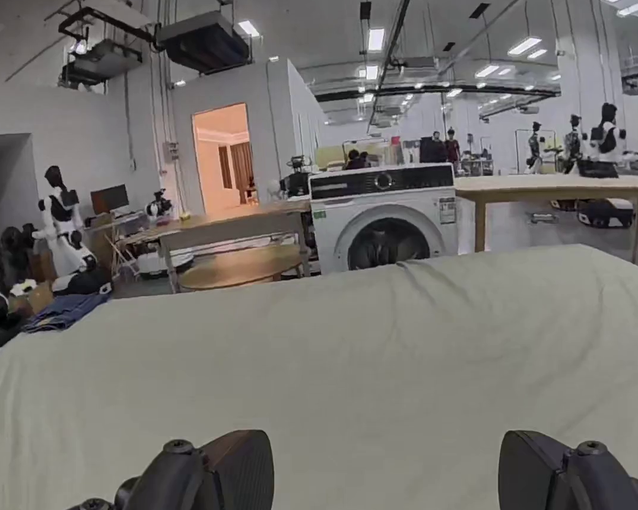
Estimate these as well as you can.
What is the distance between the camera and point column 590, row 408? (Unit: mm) 276
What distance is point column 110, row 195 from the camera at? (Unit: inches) 189.4
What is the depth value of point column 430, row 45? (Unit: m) 7.736
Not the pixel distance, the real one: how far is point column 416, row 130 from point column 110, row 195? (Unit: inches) 258.6
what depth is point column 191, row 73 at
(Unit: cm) 602.2
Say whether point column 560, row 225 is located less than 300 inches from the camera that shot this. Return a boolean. True
